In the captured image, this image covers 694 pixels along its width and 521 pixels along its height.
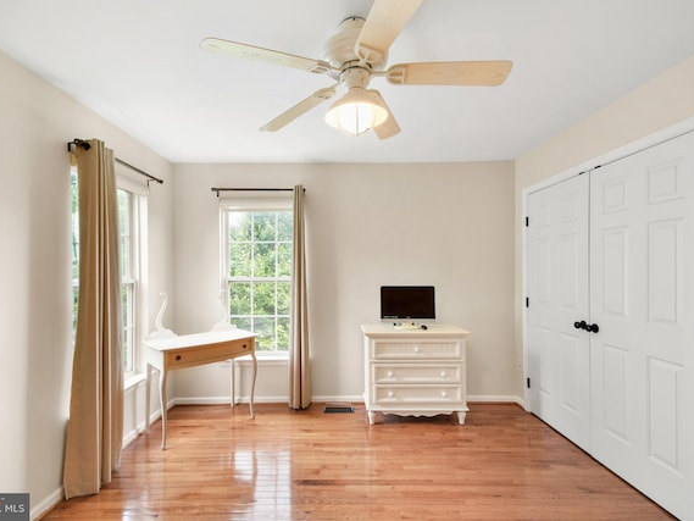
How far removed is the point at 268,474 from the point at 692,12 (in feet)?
11.1

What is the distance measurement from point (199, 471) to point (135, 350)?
1.25m

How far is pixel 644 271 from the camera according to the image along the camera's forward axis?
2385 mm

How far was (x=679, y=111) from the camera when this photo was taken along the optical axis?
2.15 m

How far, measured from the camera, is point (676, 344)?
218 centimetres

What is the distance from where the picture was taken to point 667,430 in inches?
87.9

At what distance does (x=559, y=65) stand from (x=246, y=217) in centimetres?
303

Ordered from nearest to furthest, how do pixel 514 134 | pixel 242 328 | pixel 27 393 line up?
pixel 27 393, pixel 514 134, pixel 242 328

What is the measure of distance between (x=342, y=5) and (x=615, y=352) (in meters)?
2.72

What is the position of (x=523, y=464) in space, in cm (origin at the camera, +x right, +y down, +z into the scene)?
(127, 147, 276)

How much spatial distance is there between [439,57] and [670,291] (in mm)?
1855

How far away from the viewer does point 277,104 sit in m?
2.53

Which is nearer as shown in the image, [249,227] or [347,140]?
[347,140]

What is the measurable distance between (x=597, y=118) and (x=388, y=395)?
2.76 m

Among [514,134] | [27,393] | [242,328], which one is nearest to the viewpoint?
[27,393]

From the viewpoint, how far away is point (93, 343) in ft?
7.51

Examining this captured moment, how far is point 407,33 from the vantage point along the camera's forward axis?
5.84ft

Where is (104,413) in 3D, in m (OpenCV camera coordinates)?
(-1.55, 0.97, 2.36)

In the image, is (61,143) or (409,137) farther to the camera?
(409,137)

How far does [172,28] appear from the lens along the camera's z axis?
1.72m

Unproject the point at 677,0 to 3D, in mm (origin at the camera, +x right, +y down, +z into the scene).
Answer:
(1378, -1084, 1622)

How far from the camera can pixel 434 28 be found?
1753 mm

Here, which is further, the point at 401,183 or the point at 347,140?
the point at 401,183
